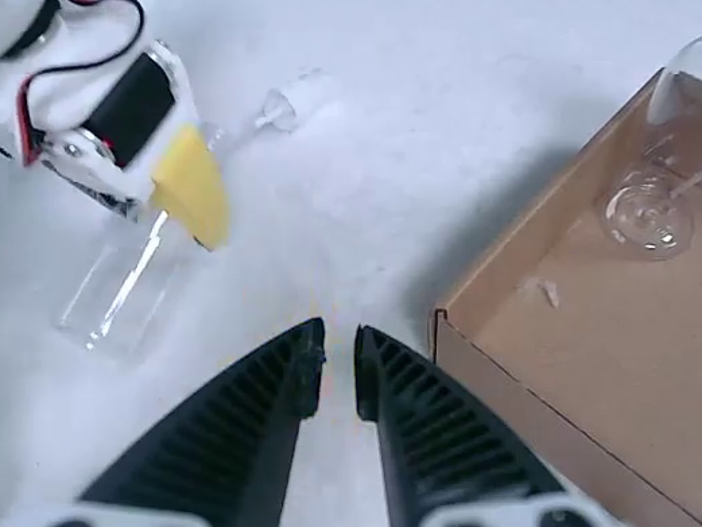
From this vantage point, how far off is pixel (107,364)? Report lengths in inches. 10.5
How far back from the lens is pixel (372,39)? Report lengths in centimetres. 36.4
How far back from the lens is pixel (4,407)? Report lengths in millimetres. 260
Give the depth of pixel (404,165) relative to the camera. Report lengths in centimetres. 31.0
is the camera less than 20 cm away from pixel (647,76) no
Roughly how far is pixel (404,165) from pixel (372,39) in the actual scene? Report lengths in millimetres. 101
